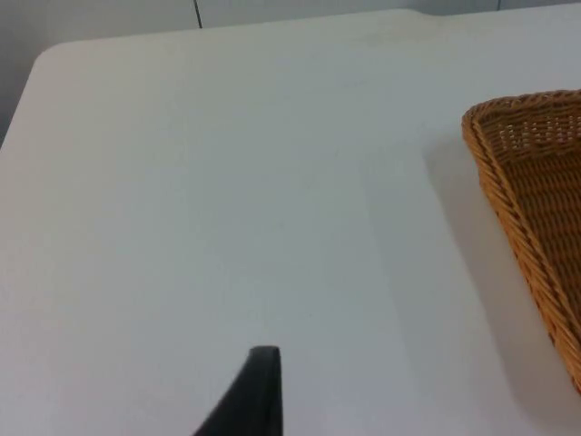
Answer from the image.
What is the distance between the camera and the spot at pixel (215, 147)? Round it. ~61 cm.
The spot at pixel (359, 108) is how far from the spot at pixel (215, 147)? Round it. ~17 cm.
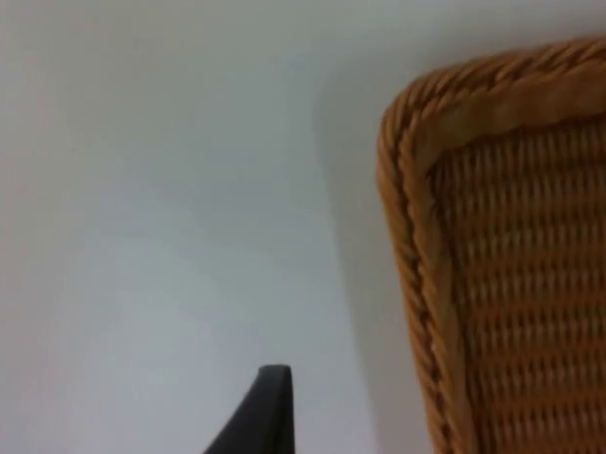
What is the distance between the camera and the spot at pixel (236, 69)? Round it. ~32 cm.
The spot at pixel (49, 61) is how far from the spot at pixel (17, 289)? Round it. ~12 cm.
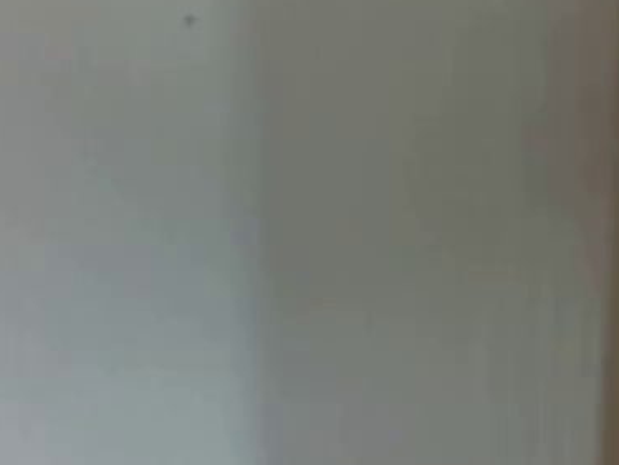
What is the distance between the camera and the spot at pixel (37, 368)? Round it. ~17 cm.
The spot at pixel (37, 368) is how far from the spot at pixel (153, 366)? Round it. ~2 cm.
